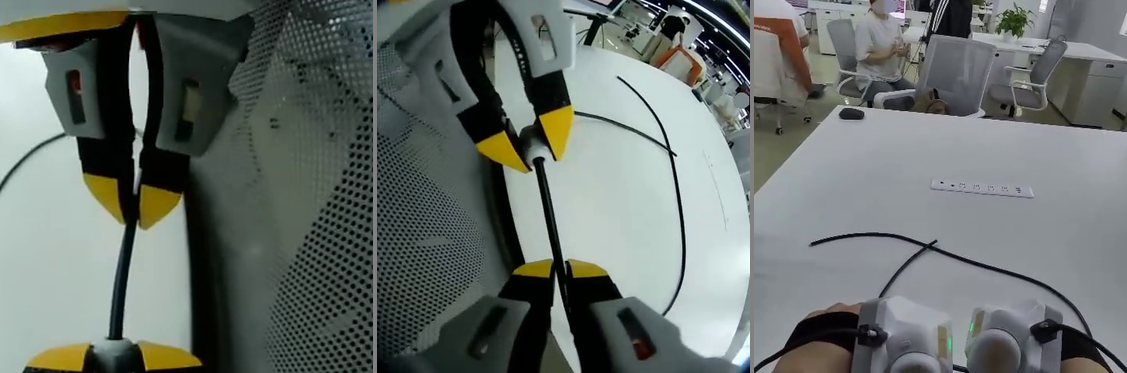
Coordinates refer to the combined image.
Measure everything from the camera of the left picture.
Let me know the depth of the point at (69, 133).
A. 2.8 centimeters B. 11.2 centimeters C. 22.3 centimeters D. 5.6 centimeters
B
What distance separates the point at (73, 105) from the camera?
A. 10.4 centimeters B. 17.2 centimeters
A
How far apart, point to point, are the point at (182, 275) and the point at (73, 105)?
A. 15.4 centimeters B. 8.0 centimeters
A
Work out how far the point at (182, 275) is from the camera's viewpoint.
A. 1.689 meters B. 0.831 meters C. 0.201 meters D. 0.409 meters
C
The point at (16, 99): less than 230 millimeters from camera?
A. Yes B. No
B
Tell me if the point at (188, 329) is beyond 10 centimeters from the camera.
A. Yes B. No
A
